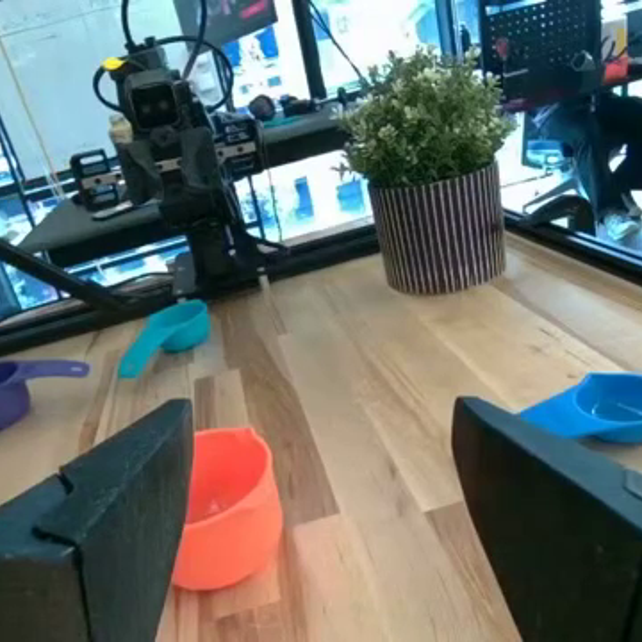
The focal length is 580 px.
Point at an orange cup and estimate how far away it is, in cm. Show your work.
Position in the image: (234, 519)
Opposite edges: (221, 587), (247, 429)
Apparent span = sqrt((247 - 221)^2 + (587 - 429)^2) = 160 px
Real span: about 8.4 cm
Distance = focal length * real span / apparent span = 580 * 8.4 / 160 = 30.4 cm
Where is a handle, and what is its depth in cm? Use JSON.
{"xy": [52, 366], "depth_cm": 56.9}
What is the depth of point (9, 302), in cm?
86.5
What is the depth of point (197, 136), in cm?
54.5
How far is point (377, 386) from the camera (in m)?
0.47
